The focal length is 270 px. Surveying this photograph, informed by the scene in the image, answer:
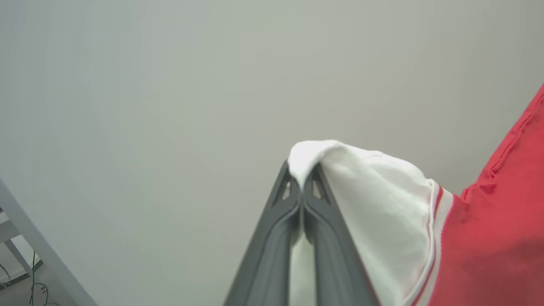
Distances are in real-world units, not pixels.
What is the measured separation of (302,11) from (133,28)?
0.823 feet

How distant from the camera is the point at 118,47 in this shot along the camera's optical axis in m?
0.378

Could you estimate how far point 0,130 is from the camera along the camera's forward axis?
37.7 cm

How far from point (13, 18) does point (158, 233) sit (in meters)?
0.362

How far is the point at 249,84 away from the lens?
1.377ft

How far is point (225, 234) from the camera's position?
468 millimetres

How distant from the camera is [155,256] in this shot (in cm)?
45.1

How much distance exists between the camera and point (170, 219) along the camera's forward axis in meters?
0.443

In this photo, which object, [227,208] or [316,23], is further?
[227,208]

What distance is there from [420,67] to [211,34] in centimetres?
37.6

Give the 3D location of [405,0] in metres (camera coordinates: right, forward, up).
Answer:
(0.235, 0.435, 0.270)

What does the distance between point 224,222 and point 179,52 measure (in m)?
0.282

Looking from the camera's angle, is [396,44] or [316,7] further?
[396,44]

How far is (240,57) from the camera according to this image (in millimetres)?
408

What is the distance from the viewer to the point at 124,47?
0.377 meters

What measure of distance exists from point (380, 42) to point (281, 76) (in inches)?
7.46

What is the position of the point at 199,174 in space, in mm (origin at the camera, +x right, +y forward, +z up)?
(-116, 437, -35)

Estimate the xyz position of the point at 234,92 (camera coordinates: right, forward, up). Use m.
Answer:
(-0.057, 0.418, 0.096)

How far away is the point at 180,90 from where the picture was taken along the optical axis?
406 mm

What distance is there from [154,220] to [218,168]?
0.430ft
